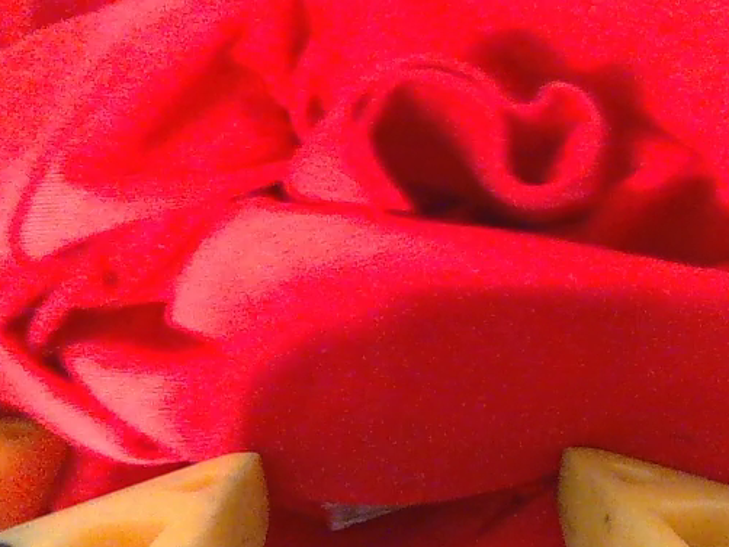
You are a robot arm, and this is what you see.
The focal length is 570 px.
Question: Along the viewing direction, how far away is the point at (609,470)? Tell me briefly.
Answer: 78 millimetres.

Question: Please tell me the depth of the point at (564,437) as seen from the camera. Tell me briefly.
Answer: Looks like 84 millimetres.

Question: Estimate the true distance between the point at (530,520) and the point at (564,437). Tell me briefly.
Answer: I get 21 millimetres.

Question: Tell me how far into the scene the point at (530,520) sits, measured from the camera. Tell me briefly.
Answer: 96 millimetres from the camera.

